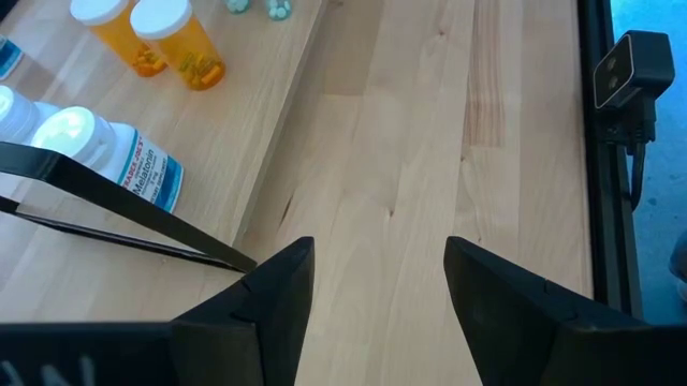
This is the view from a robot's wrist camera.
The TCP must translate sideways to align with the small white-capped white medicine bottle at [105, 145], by 15.0 cm left.
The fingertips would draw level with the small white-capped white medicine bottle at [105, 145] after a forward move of 10.0 cm.
